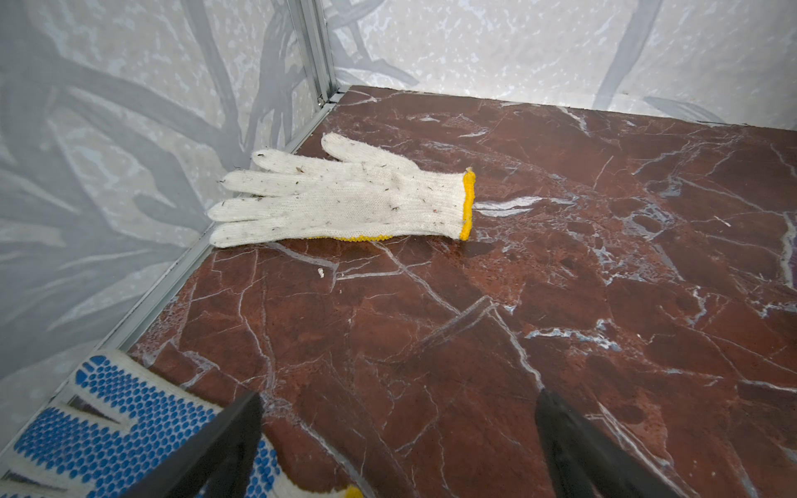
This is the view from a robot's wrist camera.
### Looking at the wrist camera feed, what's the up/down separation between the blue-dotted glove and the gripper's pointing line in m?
down by 0.066

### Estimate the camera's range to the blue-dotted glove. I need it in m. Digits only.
0.144

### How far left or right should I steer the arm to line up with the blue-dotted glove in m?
left by 0.164

